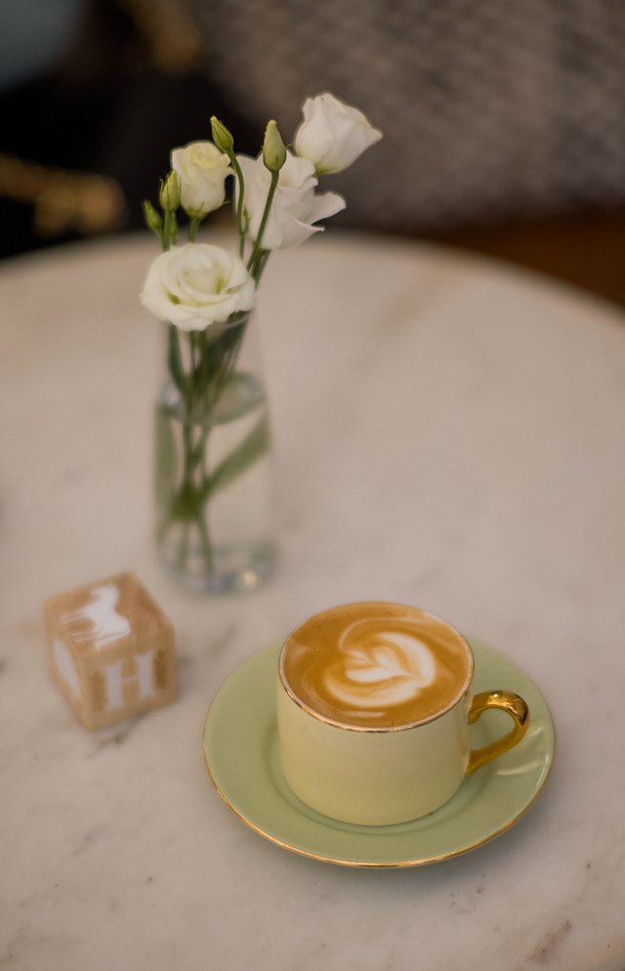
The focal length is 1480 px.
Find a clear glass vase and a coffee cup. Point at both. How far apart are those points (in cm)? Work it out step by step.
Clear glass vase: pixel (215, 461), depth ≈ 74.6 cm
Coffee cup: pixel (381, 713), depth ≈ 61.0 cm
Difference in the image plane ≈ 13.1 cm
Depth difference = 74.6 - 61.0 = 13.6 cm
Straight-line distance = √(difference in the image plane² + depth difference²) = √(13.1² + 13.6²) = 18.9 cm
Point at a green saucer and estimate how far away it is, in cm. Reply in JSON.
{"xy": [358, 844], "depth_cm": 61.0}
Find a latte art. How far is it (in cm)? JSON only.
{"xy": [376, 665], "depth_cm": 63.1}
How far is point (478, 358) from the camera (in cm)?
99.6
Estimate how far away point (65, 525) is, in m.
0.827
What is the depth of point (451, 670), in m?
0.627
